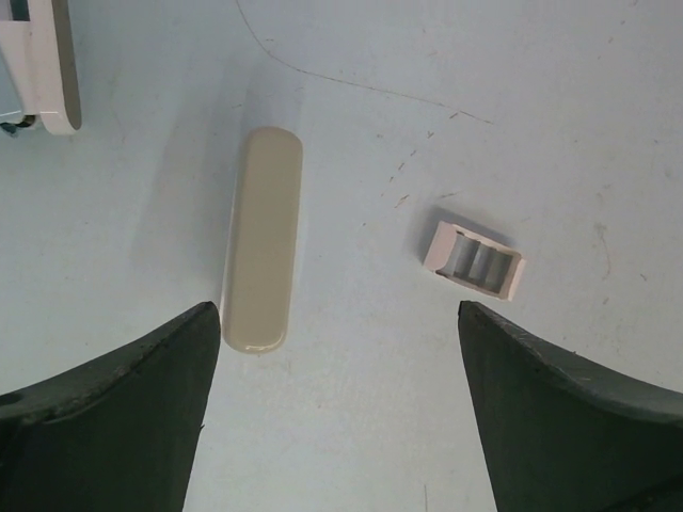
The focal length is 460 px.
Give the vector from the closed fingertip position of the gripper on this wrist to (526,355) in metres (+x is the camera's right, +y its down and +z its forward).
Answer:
(0.040, 0.003, -0.054)

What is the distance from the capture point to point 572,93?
11.74 inches

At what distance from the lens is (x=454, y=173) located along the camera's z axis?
0.920 ft

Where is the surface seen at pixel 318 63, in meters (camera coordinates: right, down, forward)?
(-0.013, -0.105, 0.250)

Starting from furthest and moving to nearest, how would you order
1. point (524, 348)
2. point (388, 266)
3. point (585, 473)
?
point (388, 266), point (524, 348), point (585, 473)

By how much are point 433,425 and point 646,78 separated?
0.28 m

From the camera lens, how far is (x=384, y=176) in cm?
26.8

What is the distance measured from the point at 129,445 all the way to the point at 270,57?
8.27 inches

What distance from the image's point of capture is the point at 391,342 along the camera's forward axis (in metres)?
0.28

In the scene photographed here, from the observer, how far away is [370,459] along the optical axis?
287 mm

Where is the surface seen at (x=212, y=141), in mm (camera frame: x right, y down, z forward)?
(-67, -60, 238)

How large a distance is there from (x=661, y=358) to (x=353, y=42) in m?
0.32

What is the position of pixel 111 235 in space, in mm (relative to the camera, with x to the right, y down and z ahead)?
(-115, -10, 230)

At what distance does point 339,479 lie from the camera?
282 mm

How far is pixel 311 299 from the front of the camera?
0.26 m

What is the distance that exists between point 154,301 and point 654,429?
228mm

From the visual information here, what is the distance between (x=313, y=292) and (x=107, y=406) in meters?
0.19

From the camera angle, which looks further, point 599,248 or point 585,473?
point 599,248

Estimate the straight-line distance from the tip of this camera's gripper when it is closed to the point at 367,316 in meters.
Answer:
0.13

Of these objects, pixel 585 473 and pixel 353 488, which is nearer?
pixel 585 473

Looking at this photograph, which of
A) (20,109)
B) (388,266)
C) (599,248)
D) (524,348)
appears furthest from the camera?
(599,248)

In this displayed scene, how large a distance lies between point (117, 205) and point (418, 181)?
0.17 m

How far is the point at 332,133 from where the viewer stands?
256 mm

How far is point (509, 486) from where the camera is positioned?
106 mm

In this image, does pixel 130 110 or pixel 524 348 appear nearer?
pixel 524 348

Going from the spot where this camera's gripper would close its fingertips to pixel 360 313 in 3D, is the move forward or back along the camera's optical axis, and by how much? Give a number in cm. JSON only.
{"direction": "forward", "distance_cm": 12.3}

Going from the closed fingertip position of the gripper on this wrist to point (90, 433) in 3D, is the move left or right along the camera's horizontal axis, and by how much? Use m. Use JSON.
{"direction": "left", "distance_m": 0.039}
